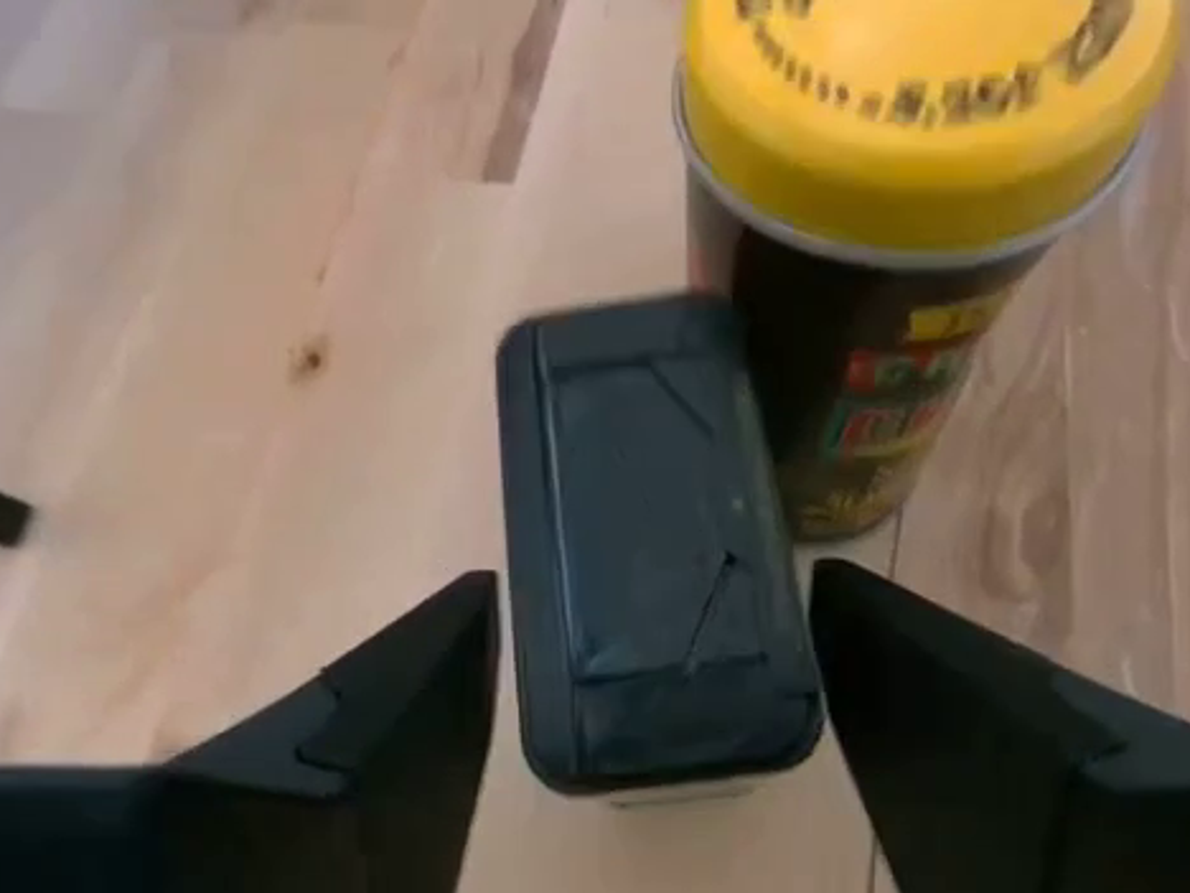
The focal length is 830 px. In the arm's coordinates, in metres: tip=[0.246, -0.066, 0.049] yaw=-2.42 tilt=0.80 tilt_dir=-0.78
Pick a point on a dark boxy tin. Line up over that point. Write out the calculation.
Dark boxy tin: pixel (659, 550)
Spot straight below the gripper: (652, 609)
Error right in the image: about 0.000 m
Error up in the image: about 0.001 m
Image right, in the arm's axes = (cos(yaw), sin(yaw)) = (cos(-2.42), sin(-2.42)) = (-0.751, -0.661)
Image up, in the arm's axes = (-sin(yaw), cos(yaw)) = (0.661, -0.751)
Move = error right * image right + error up * image up = 0.000 * (-0.751, -0.661) + 0.001 * (0.661, -0.751) = (0.001, -0.001) m
New position = tip + move = (0.246, -0.066) + (0.001, -0.001) = (0.247, -0.067) m
Distance to move = sqrt(0.001^2 + (-0.001)^2) = 0.001 m
Already lined up (within 0.02 m)? 0.001 < 0.02, so yes
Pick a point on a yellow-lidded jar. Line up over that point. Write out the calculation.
Yellow-lidded jar: pixel (914, 230)
Spot straight below the gripper: (652, 609)
Error right in the image: about 0.026 m
Error up in the image: about 0.025 m
Image right, in the arm's axes = (cos(yaw), sin(yaw)) = (cos(-2.42), sin(-2.42)) = (-0.751, -0.661)
Image up, in the arm's axes = (-sin(yaw), cos(yaw)) = (0.661, -0.751)
Move = error right * image right + error up * image up = 0.026 * (-0.751, -0.661) + 0.025 * (0.661, -0.751) = (-0.003, -0.036) m
New position = tip + move = (0.246, -0.066) + (-0.003, -0.036) = (0.243, -0.102) m
Distance to move = sqrt((-0.003)^2 + (-0.036)^2) = 0.036 m
Already lined up (within 0.02 m)? 0.036 >= 0.02, so no
